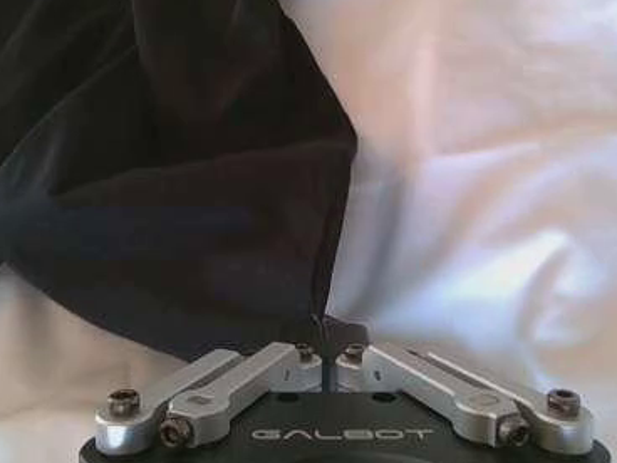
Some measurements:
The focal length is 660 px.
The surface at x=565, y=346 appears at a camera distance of 24 cm.
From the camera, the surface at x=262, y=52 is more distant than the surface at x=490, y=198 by 7 cm.
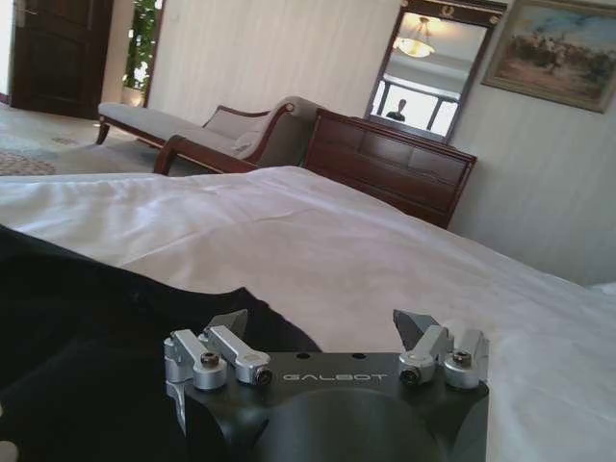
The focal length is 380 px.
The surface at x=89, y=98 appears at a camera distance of 426 cm.
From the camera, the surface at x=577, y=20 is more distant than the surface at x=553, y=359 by 198 cm.
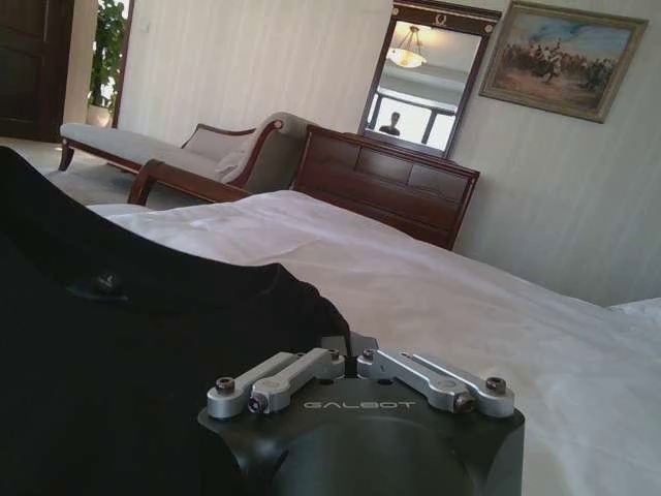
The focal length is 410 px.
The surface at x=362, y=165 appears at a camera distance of 265 cm.
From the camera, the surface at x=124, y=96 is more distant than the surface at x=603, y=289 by 102 cm.
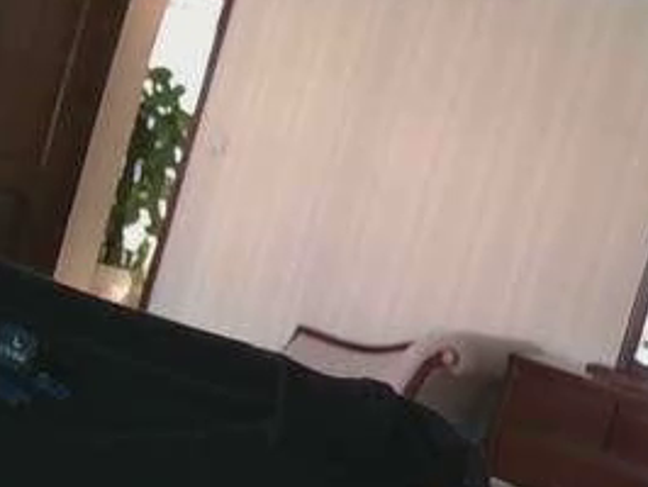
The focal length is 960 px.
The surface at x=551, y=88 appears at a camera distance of 371 cm.
